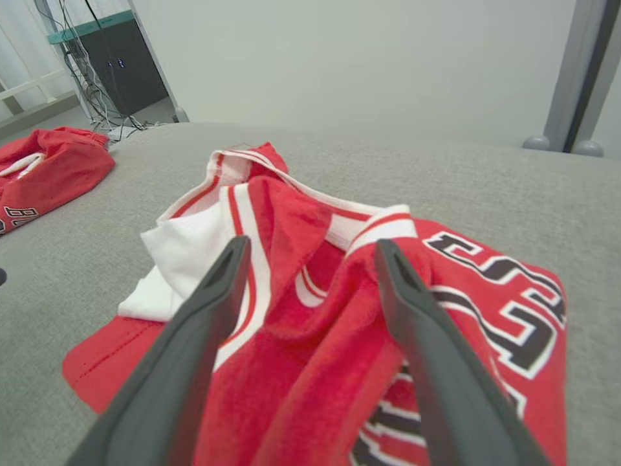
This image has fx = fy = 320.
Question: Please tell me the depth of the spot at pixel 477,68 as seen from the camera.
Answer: Roughly 0.492 m

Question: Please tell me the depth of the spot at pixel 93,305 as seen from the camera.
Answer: Roughly 0.214 m

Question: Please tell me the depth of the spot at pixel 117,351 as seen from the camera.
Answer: Roughly 0.170 m

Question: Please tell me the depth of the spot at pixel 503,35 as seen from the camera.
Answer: Roughly 0.448 m

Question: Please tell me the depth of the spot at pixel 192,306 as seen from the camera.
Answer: Roughly 0.078 m

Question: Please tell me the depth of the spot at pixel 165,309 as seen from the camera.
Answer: Roughly 0.174 m

